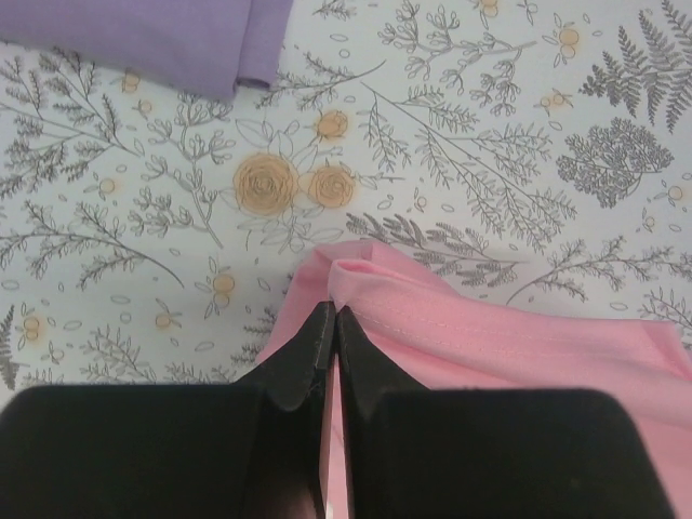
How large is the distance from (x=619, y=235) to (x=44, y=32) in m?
0.372

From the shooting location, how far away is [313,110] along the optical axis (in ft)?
0.869

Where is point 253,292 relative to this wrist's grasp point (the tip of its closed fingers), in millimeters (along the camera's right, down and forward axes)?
(-49, -1, 106)

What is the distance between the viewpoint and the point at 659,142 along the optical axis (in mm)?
270

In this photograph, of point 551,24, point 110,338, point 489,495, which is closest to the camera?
point 489,495

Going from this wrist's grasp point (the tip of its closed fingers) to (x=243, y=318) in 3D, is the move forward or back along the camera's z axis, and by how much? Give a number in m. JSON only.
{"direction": "forward", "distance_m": 0.105}

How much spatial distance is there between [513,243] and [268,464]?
0.827 feet

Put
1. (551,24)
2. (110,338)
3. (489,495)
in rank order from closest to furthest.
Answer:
(489,495)
(110,338)
(551,24)

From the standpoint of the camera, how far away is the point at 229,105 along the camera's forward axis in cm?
26.4

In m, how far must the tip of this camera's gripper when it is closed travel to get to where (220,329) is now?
0.127

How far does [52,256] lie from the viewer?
25.4cm

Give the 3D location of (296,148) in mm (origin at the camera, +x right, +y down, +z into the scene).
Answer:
(-25, -71, 263)

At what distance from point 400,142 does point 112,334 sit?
21.1 centimetres

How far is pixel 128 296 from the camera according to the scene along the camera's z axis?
0.254 m

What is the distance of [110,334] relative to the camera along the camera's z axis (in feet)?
0.826

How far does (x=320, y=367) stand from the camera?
0.293ft

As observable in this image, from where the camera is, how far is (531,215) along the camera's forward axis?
26.4cm

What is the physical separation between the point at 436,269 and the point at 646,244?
13.5 cm

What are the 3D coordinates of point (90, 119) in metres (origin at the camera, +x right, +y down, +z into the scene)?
(-0.154, -0.090, 0.261)

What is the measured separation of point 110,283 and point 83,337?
3.6cm

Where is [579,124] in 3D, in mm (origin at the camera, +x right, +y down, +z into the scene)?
(155, -89, 269)

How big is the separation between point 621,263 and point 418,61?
0.180 m

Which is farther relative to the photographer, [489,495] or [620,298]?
[620,298]

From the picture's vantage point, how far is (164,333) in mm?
253

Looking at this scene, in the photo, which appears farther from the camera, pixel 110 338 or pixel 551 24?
pixel 551 24

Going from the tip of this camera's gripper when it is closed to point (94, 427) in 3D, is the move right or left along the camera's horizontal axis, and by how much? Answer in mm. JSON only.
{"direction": "left", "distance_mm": 16}
